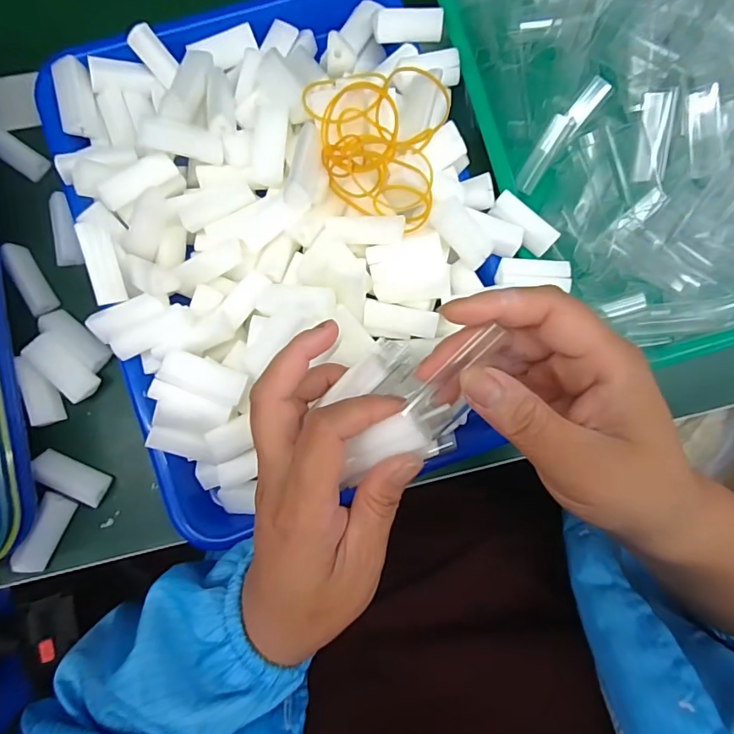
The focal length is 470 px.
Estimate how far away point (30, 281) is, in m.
0.30
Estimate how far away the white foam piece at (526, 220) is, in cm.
30.5
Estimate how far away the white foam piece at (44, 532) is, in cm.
29.5
